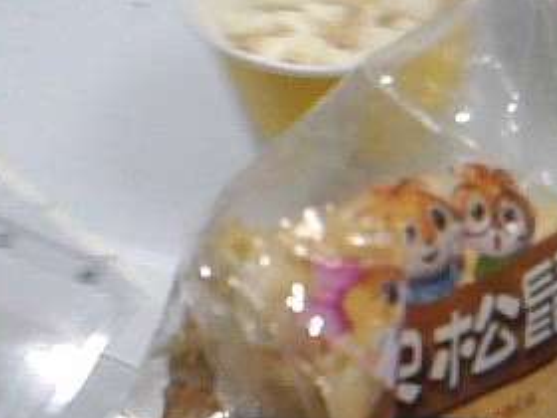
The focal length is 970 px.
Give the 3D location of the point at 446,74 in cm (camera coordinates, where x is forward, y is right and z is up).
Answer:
(14.4, 2.5, 2.0)

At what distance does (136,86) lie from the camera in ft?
2.005

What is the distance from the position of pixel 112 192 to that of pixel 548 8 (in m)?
0.439

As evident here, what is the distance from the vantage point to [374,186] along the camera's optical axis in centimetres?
12.7

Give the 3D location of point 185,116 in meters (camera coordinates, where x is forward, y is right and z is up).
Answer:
(0.591, -0.054, 0.055)

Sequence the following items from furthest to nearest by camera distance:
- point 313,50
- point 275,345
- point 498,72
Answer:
1. point 313,50
2. point 498,72
3. point 275,345

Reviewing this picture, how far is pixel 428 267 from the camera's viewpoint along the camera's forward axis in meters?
0.116

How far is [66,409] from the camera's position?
500mm

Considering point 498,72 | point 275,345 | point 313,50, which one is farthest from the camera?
point 313,50

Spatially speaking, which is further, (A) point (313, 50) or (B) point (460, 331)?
(A) point (313, 50)

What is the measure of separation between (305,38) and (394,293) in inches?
12.42

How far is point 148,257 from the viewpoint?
1.776 ft

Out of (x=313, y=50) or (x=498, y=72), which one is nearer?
(x=498, y=72)

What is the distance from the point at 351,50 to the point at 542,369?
11.47 inches

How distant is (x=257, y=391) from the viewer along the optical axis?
10.8 cm

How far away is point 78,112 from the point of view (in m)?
0.608

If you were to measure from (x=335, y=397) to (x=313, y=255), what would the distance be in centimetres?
1.7

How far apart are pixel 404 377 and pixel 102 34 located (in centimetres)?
55.4

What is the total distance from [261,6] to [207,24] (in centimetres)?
5.9

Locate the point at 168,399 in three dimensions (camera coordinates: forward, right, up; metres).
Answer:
(0.137, -0.015, -0.027)

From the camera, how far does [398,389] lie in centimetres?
11.6

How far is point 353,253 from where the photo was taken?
113 millimetres
